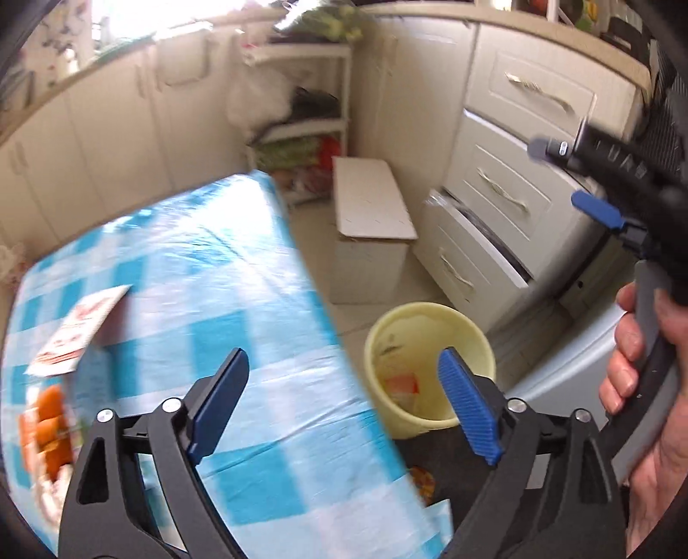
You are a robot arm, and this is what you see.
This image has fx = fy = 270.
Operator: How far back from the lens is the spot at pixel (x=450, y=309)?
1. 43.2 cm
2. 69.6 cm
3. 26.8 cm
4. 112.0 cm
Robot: 1. 43.2 cm
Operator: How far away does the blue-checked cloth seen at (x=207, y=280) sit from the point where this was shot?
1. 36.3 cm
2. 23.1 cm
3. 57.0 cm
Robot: 2. 23.1 cm
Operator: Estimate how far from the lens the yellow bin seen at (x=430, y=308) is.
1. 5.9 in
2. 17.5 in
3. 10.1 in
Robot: 2. 17.5 in
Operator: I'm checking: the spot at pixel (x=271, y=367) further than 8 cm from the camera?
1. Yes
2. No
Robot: 1. Yes
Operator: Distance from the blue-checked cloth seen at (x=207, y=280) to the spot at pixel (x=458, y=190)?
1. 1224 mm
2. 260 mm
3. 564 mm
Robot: 3. 564 mm
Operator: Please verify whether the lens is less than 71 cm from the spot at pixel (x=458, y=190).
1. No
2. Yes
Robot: 2. Yes
